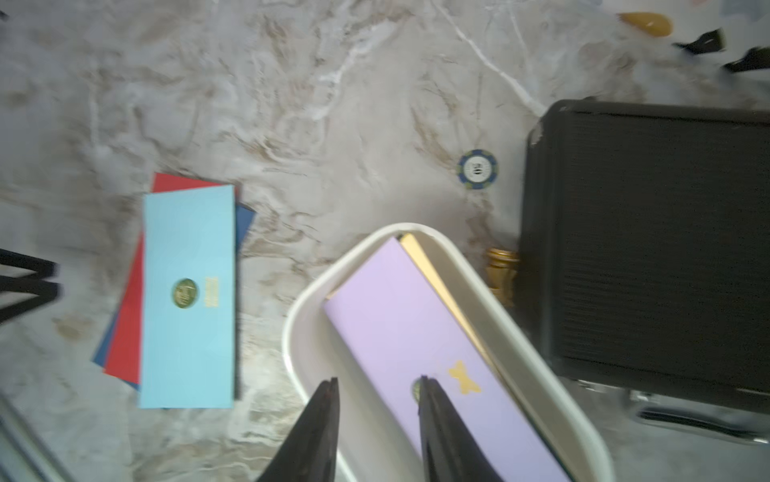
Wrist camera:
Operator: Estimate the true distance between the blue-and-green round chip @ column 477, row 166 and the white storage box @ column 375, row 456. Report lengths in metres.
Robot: 0.270
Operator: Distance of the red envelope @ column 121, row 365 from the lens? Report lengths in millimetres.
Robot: 302
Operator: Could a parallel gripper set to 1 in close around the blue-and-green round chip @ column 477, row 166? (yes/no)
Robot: No
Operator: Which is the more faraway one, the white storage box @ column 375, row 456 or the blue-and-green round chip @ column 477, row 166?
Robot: blue-and-green round chip
